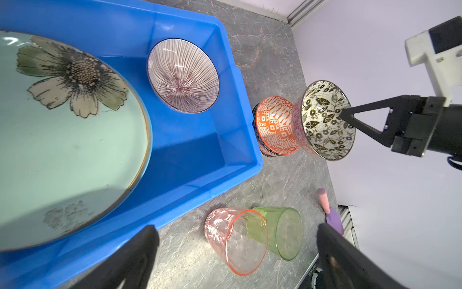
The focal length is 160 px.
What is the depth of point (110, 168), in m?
0.200
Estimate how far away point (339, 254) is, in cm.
7.5
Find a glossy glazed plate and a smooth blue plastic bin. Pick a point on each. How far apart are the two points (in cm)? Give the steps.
Glossy glazed plate: at (76, 125), depth ≈ 19.1 cm
Smooth blue plastic bin: at (206, 155), depth ≈ 31.8 cm
Offset across the image ≈ 13.8 cm
Depth offset = 31.8 − 19.1 = 12.7 cm
Distance = √(offset across the image² + depth offset²) = √(13.8² + 12.7²) = 18.8 cm
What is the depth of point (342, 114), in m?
0.277
